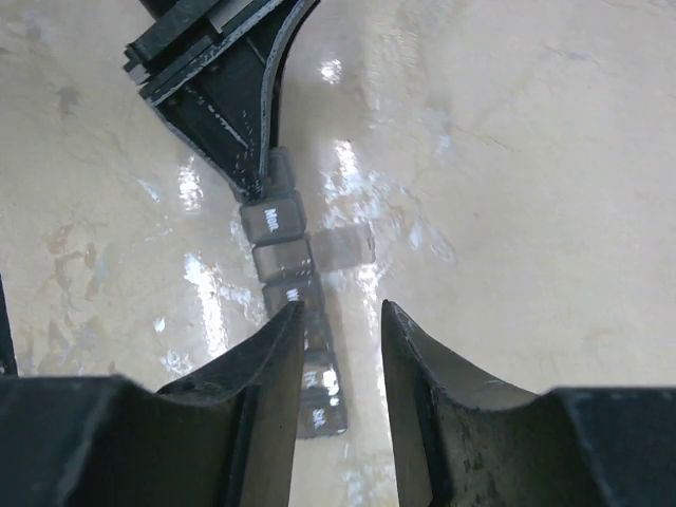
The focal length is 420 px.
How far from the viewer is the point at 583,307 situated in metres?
0.323

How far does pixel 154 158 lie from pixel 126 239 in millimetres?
64

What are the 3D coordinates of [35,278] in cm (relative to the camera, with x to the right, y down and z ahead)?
(-23.1, 1.4, 30.4)

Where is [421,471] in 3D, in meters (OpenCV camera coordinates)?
(0.014, 0.039, 0.077)

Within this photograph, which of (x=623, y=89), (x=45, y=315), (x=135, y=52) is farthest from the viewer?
(x=623, y=89)

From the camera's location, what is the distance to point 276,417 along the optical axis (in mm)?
90

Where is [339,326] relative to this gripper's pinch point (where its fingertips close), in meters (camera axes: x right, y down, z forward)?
(-0.004, 0.033, 0.164)

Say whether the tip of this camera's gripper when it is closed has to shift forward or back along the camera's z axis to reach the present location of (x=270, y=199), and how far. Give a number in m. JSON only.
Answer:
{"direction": "forward", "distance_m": 0.112}

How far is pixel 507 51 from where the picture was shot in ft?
1.072

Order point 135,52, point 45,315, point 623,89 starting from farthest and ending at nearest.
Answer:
point 623,89 > point 45,315 > point 135,52

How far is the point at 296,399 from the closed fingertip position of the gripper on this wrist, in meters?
0.037

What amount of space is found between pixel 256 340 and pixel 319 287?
0.614ft

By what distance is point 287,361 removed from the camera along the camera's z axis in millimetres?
107

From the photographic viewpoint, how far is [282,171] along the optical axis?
0.854 feet

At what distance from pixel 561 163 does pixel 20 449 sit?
0.365m

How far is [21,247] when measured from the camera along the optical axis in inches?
12.00

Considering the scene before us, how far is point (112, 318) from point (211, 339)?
7.5 cm

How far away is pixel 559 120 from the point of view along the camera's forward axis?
12.88 inches

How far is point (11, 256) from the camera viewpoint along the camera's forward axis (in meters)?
0.304

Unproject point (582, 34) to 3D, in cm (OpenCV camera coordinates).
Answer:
(19.0, -18.2, 33.0)

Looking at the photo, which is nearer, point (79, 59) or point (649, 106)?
point (79, 59)

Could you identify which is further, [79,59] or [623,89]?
[623,89]

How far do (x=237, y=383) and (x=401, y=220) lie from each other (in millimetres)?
256

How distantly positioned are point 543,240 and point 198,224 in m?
0.266

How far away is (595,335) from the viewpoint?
12.72 inches

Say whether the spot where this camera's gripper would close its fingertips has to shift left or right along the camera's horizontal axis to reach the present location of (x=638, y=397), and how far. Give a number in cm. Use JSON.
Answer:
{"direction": "right", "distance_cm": 2.6}

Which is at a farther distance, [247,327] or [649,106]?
[649,106]
